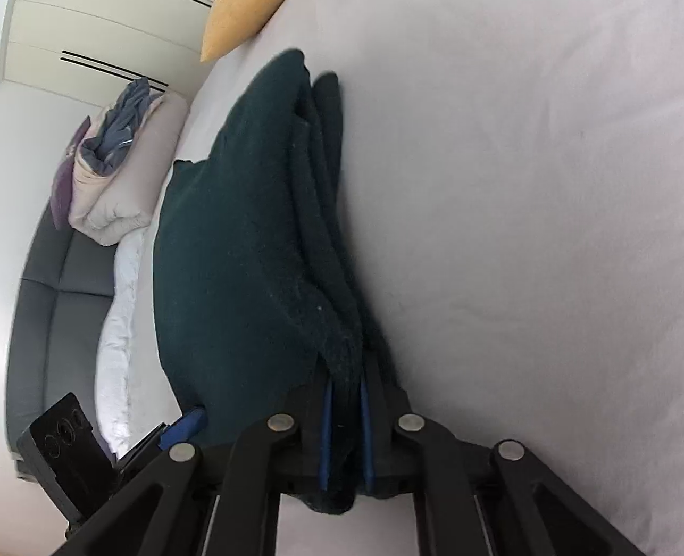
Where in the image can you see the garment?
(251, 247)

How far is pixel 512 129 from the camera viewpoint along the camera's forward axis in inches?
3.71

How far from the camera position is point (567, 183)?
77 millimetres

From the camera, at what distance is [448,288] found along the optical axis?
0.105 metres

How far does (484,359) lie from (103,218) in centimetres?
157.8

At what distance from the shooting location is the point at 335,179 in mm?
167

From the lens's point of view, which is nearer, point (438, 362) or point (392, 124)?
point (438, 362)

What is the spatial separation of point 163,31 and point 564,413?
2495 mm

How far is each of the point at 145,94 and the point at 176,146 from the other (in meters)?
0.324

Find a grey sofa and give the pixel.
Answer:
[54,311]

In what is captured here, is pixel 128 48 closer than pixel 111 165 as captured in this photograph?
No

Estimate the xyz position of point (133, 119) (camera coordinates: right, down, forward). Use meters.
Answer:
(-0.890, -0.663, 1.062)

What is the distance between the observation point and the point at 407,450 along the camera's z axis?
2.76 inches

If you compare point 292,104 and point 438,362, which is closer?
point 438,362

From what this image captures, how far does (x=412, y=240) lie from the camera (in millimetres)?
122

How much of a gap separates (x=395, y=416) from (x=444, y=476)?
2.5 cm

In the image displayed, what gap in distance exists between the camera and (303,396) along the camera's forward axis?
9.2cm

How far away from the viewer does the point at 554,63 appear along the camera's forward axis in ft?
0.265

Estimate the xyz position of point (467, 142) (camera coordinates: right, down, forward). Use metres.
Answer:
(0.047, -0.051, 0.109)
